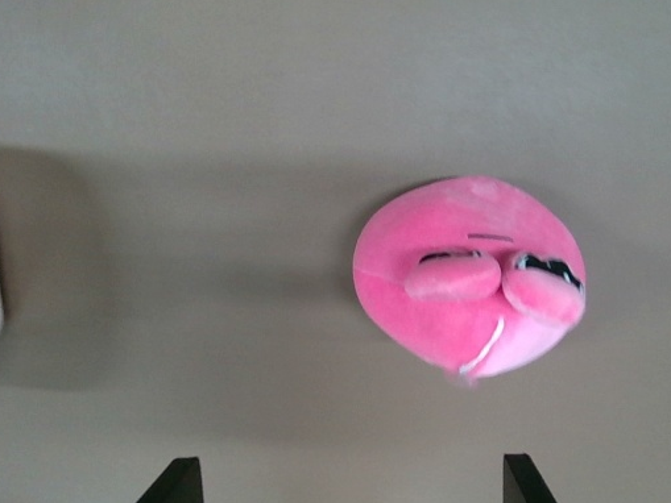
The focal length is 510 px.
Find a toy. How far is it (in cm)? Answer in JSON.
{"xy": [469, 273], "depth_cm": 32.4}
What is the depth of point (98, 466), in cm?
57.9
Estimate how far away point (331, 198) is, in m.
0.48
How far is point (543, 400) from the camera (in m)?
0.53
